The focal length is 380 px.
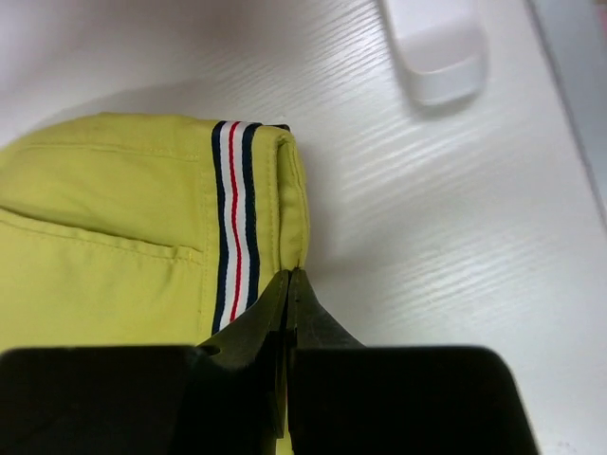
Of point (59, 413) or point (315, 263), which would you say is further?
point (315, 263)

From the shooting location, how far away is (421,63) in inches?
5.67

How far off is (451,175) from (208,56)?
12.6 cm

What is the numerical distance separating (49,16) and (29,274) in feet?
0.437

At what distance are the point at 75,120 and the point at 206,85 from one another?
65 millimetres

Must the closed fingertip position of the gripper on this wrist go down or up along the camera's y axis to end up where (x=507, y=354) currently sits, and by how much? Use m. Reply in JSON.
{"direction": "down", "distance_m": 0.043}

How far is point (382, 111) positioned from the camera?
0.168m

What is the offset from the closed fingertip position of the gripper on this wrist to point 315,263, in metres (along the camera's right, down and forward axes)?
(0.010, -0.003, 0.042)

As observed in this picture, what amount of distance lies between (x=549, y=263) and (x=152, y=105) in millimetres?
206

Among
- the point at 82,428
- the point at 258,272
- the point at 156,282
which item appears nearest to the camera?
the point at 82,428

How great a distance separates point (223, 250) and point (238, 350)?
0.106 m

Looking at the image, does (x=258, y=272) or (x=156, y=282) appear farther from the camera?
(x=156, y=282)

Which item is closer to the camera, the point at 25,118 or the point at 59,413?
the point at 59,413

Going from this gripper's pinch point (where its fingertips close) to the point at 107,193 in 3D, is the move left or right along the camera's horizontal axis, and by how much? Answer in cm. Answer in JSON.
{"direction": "left", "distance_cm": 9.2}

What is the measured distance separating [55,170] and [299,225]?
0.413 ft

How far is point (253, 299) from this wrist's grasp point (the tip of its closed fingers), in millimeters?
31

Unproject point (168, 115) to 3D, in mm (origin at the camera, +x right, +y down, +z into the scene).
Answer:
(-62, -52, 169)

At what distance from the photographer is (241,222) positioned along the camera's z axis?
0.540 ft

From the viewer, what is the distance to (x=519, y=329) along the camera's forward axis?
0.603ft

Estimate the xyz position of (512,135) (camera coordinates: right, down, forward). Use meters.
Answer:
(0.091, -0.042, 0.163)

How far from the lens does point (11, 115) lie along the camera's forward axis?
0.656 feet

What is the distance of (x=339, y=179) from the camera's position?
0.179 m

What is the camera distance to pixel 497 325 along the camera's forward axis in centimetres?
18.5

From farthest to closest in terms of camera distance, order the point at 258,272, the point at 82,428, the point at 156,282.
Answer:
the point at 156,282
the point at 258,272
the point at 82,428

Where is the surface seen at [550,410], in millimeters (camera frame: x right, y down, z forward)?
(127, 94, 192)

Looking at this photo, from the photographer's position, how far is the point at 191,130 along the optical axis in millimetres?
163

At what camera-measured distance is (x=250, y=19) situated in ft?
0.548
